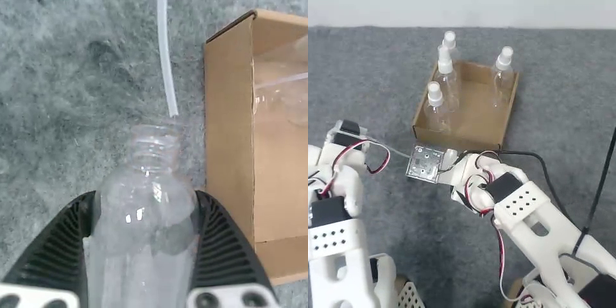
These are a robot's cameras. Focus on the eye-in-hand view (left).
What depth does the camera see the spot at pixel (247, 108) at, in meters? The spot at pixel (247, 108) sits about 0.162m away.
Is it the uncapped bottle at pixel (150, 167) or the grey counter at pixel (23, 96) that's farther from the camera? the grey counter
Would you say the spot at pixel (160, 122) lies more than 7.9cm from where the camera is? yes
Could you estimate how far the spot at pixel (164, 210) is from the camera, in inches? About 4.6in.
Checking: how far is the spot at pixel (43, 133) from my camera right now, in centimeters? It's roughly 16.7cm from the lens.
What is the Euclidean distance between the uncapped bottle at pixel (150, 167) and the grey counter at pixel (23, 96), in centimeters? Roughly 9.1cm.
